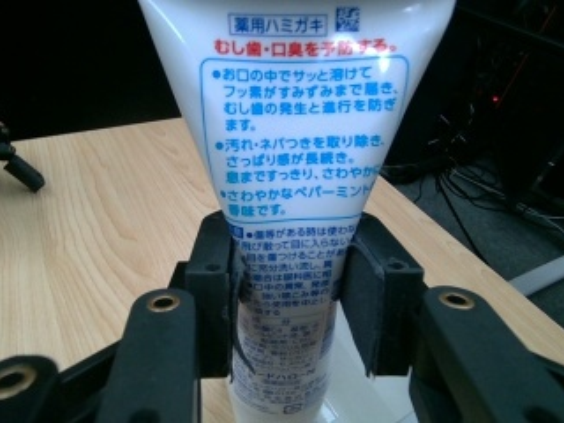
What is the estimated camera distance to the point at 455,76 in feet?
5.072

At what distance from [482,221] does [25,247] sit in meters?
1.671

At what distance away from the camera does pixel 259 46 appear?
0.223 feet

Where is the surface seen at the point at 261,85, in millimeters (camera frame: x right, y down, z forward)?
(-4, -23, 71)

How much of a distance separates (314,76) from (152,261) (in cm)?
32.9

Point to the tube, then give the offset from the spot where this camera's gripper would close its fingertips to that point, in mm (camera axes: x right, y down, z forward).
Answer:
(298,133), offset (2, -22, -38)

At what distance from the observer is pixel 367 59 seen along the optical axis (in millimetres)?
71

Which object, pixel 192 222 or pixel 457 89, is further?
pixel 457 89

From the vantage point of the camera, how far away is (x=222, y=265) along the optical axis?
0.243ft

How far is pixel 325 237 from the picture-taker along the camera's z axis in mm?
86

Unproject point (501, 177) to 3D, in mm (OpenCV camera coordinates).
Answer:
(1021, -161, 1850)

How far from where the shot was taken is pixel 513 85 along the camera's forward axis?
177.0 centimetres

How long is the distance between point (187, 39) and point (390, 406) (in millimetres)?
289

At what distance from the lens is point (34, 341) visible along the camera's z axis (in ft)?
0.938

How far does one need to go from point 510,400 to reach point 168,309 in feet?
0.168

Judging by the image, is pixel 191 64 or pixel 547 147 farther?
pixel 547 147

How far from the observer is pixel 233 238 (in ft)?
0.284

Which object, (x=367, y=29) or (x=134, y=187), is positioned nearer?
(x=367, y=29)
